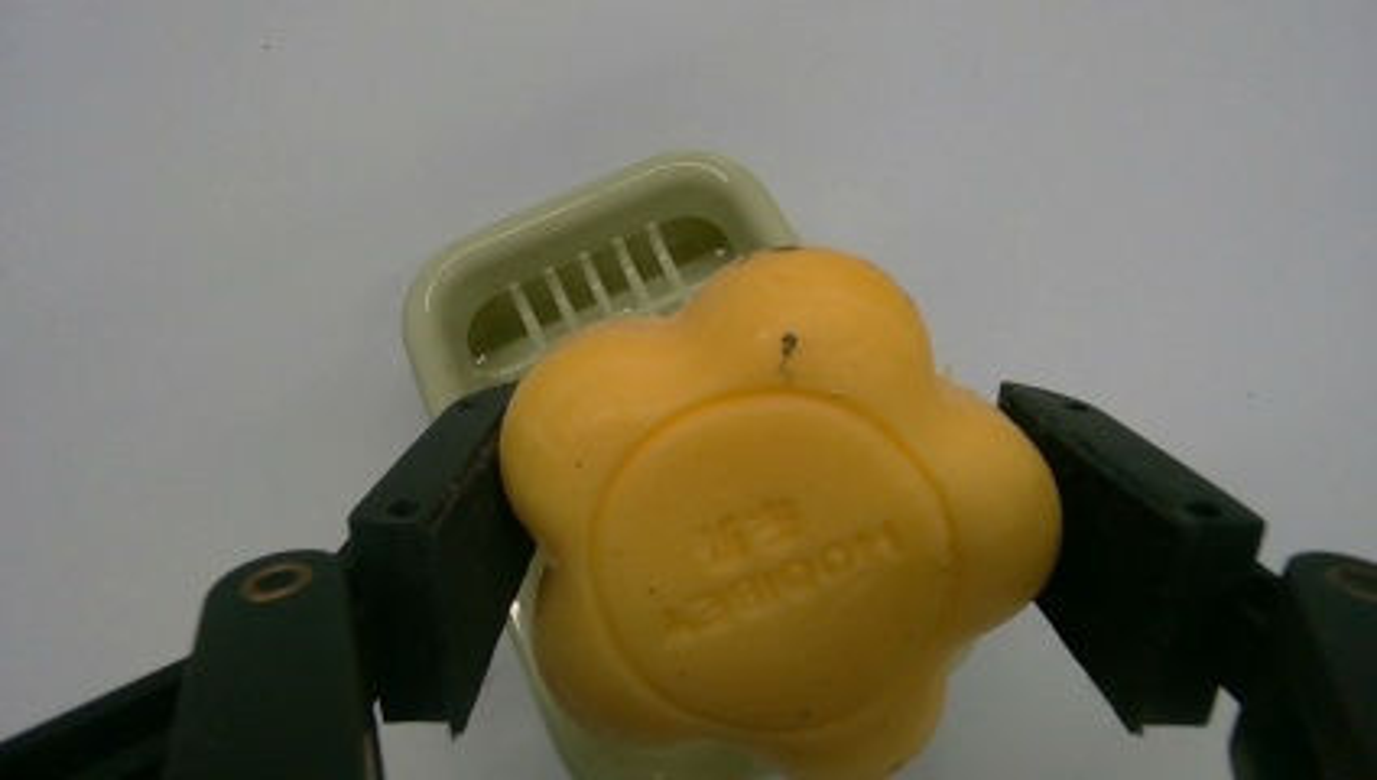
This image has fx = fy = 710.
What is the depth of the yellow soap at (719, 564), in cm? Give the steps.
Actual size ≈ 5.2 cm
Endpoints: (558, 699), (942, 378)
Size in pixels = sqrt((942 - 558)^2 + (699 - 378)^2) = 500 px
Depth = focal length * actual size / size in pixels = 710 * 5.2 / 500 = 7.4 cm
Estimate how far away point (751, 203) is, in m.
0.155
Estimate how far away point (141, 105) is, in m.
0.208
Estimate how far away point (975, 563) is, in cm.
7.0
